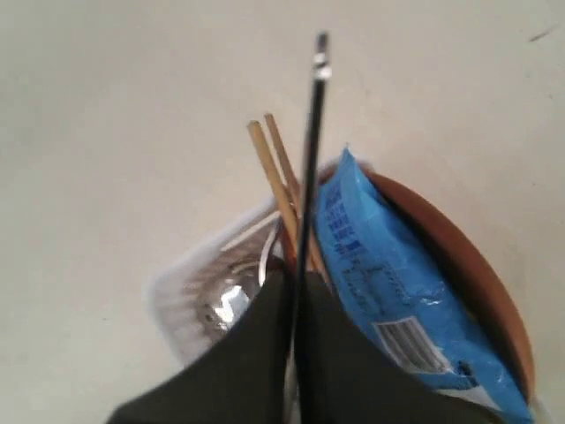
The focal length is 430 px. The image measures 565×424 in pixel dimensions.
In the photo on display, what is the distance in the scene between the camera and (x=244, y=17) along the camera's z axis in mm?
340

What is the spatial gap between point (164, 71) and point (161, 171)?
0.257ft

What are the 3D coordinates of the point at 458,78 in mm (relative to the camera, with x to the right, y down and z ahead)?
(131, -87, 324)

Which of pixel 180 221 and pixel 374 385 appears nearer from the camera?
pixel 374 385

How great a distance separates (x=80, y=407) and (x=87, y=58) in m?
0.259

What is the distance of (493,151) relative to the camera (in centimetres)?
31.6

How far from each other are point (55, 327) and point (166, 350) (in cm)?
8.4

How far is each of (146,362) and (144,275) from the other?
0.200 feet

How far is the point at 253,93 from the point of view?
33.2 centimetres

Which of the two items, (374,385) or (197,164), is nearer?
(374,385)

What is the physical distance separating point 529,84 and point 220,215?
0.246 meters

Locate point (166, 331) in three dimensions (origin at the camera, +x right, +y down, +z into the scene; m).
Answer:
(-0.082, 0.097, 0.313)

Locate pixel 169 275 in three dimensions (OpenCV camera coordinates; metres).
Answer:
(-0.082, 0.058, 0.318)

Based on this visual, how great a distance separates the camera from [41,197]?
33.1 centimetres

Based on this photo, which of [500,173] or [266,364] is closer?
[266,364]

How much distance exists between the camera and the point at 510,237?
0.304 metres

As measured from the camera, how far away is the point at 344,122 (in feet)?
1.066

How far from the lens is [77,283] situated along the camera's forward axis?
0.321 metres

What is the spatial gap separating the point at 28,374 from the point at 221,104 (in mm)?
241

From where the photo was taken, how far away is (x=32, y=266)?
0.325 m

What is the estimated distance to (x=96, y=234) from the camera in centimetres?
32.5
